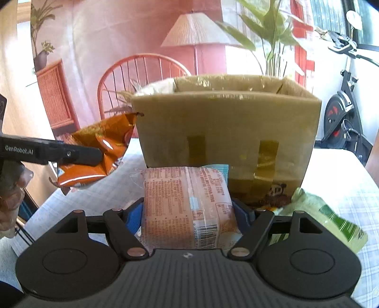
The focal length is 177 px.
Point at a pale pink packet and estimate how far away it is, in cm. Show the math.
Location: (187, 208)
Opposite edges: (143, 207), (232, 208)
Size in pixels = sqrt((232 - 143)^2 + (208 - 207)^2) = 89 px
Physical size: about 6.2 cm
Distance from the camera = focal length * physical size / size in pixels = 177 * 6.2 / 89 = 12.3 cm
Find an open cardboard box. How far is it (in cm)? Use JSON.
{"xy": [227, 132], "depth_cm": 24.3}
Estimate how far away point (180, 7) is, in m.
0.434
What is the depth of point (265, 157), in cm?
24.5
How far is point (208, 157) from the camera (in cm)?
27.4
